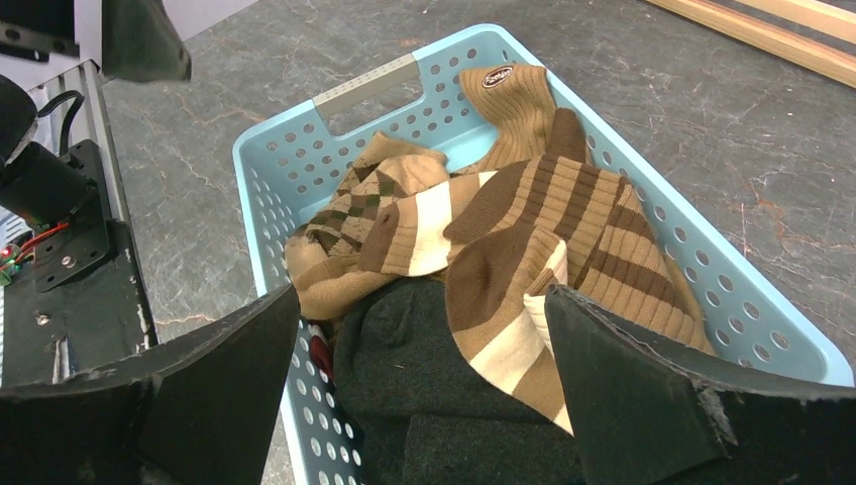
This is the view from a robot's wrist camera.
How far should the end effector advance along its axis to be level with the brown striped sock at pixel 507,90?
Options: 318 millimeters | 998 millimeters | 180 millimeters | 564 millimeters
180 millimeters
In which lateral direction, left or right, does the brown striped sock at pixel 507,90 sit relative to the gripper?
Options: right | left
right
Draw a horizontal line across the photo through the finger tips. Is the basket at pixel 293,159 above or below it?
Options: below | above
above
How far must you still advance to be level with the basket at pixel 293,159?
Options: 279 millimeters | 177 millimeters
177 millimeters
